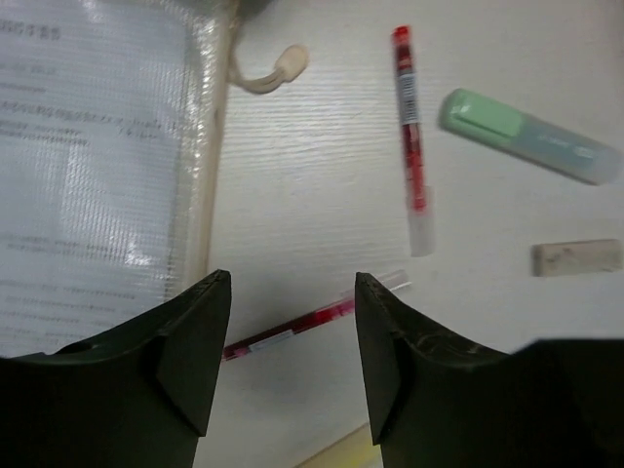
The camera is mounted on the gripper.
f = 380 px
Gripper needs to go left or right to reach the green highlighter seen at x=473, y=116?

Right.

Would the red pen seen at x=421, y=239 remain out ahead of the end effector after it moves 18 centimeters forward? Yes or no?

No.

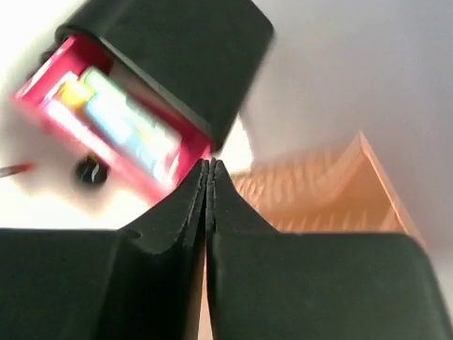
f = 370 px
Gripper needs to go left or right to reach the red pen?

Left.

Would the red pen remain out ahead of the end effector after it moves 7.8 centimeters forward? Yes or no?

Yes.

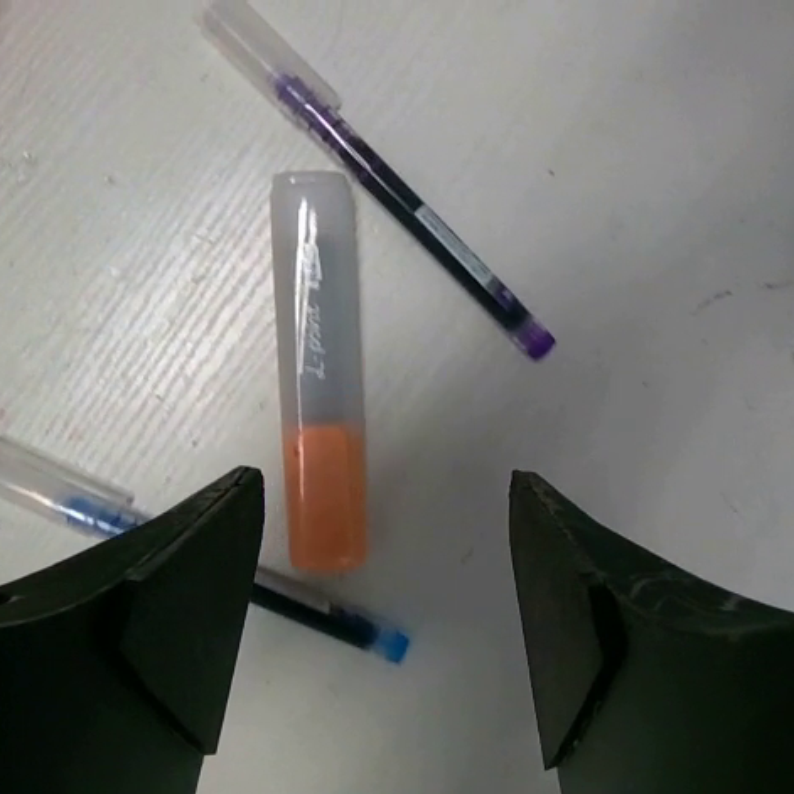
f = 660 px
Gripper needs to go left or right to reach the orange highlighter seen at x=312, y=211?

Left.

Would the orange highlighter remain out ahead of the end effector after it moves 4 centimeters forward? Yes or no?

Yes.

